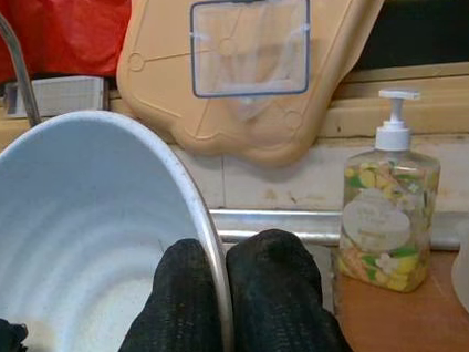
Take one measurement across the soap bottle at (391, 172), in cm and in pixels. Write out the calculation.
True size ≈ 17.5 cm
Endpoints: (378, 284), (401, 90)
Size in the image = sqrt((401 - 378)^2 + (284 - 90)^2) = 195 px
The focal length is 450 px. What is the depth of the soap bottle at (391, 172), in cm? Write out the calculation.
Depth = focal length * true size / size in the image = 450 * 17.5 / 195 = 40.4 cm
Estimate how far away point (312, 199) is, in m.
0.538
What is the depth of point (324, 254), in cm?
48.0
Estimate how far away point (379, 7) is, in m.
0.477
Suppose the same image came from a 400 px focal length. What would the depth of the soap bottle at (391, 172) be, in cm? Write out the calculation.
Depth = focal length * true size / size in the image = 400 * 17.5 / 195 = 35.9 cm
